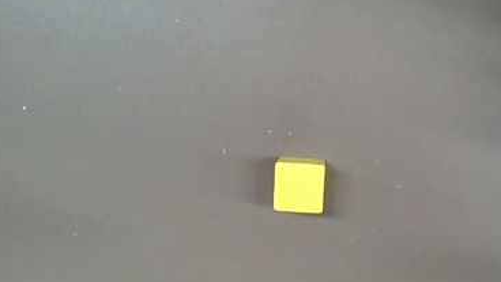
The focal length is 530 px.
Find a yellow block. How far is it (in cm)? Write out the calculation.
Location: (300, 177)
Edge pixels: (297, 211), (301, 158)
Apparent size = sqrt((301 - 297)^2 + (211 - 158)^2) = 53 px
True size: about 5.4 cm
Distance from the camera = focal length * true size / apparent size = 530 * 5.4 / 53 = 54.0 cm
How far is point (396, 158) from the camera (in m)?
0.57
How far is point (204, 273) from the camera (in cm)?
59.6
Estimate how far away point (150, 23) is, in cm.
54.8
